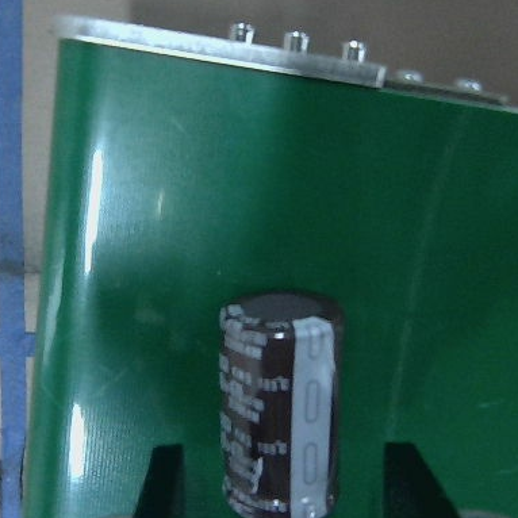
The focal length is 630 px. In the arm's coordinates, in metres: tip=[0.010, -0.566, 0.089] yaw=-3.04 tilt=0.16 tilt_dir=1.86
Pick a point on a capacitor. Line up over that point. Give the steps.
Capacitor: at (281, 407)
Spot straight below the gripper: (281, 474)
Error right in the picture: about 0.000 m
Error up in the picture: about 0.019 m
Picture right, in the arm's axes = (cos(yaw), sin(yaw)) = (cos(-3.04), sin(-3.04)) = (-0.995, -0.101)
Picture up, in the arm's axes = (-sin(yaw), cos(yaw)) = (0.101, -0.995)
Move = error right * picture right + error up * picture up = 0.000 * (-0.995, -0.101) + 0.019 * (0.101, -0.995) = (0.002, -0.019) m
Goal = tip + move = (0.010, -0.566) + (0.002, -0.019) = (0.012, -0.585) m
Distance to move = sqrt(0.002^2 + (-0.019)^2) = 0.019 m
Already lined up (within 0.02 m)? 0.019 < 0.02, so yes
